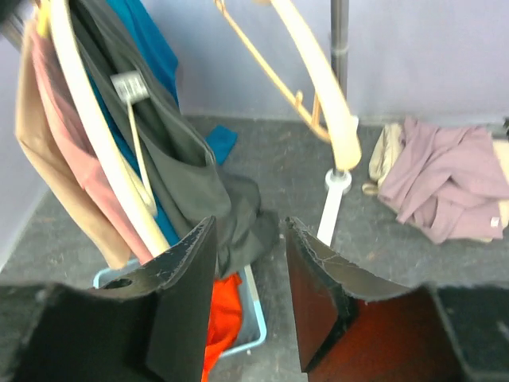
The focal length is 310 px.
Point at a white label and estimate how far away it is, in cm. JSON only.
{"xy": [130, 83], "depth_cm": 30.6}
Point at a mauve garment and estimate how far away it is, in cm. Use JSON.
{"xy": [444, 186], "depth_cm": 57.4}
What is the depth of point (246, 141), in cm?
80.7
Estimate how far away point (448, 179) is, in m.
0.580
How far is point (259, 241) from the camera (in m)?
0.587
